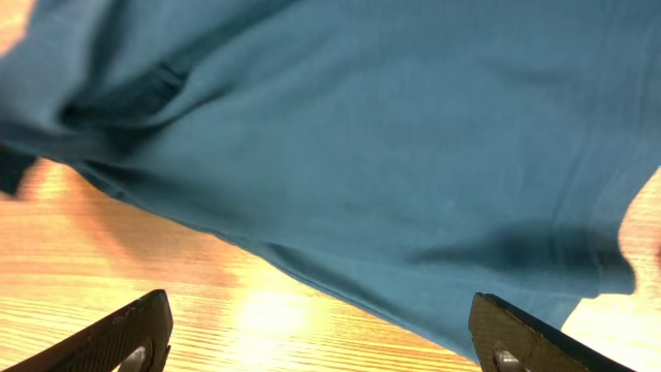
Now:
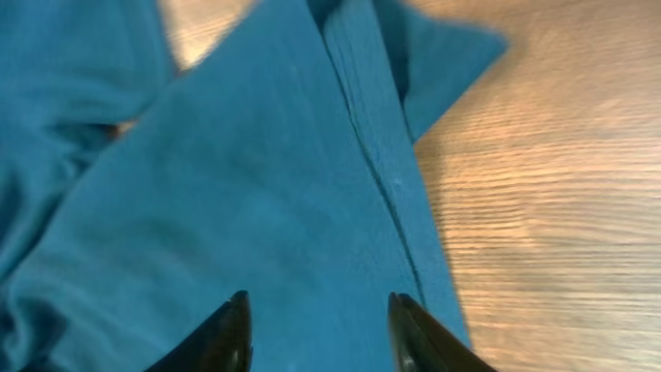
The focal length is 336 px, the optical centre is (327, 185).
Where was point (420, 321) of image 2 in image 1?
on the gripper
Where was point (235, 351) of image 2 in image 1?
on the gripper
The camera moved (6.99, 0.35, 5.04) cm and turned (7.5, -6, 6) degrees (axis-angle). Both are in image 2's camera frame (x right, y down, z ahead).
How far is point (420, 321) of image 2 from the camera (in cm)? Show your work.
In image 1: it moves with the camera, so can't triangulate
Depth by eye ≈ 7.3 cm
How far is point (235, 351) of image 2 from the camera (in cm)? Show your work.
In image 1: it moves with the camera, so can't triangulate
Depth by eye ≈ 7.8 cm
